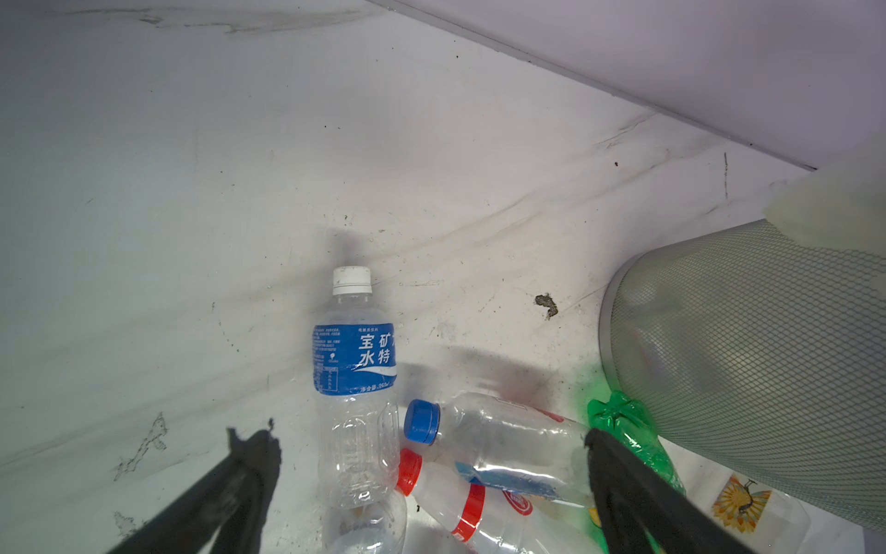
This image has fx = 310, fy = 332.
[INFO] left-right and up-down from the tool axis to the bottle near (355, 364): 5.8 centimetres to the left, 6.7 centimetres down
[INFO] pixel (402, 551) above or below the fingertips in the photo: below
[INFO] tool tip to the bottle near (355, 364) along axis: 10.9 centimetres
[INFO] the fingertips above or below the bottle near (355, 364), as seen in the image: below
